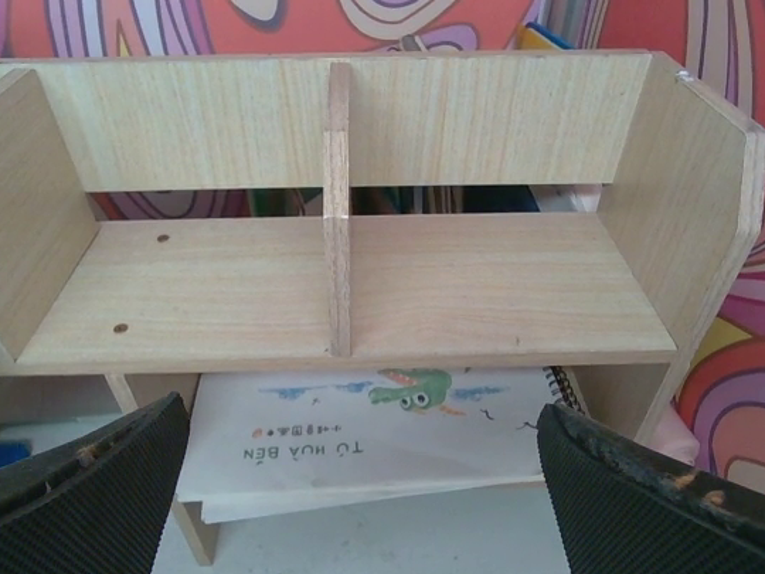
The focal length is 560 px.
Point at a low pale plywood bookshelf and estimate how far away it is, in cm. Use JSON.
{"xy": [611, 294], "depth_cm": 34.2}
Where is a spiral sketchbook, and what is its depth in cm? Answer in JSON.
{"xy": [282, 442], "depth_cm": 40.5}
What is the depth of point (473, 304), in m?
0.337
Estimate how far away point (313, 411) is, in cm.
42.5
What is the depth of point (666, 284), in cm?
31.6
